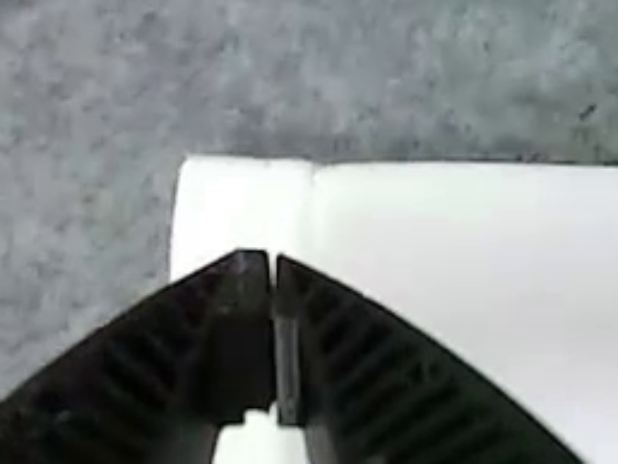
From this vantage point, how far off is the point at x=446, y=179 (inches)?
Roughly 6 in from the viewpoint.

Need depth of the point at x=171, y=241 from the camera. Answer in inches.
It's 6 in away.

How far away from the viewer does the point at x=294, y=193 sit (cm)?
Roughly 15 cm from the viewpoint.

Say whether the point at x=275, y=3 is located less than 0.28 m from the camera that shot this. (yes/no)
Yes

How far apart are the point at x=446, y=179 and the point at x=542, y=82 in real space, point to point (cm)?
About 2 cm.

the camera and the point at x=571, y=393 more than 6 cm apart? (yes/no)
Yes

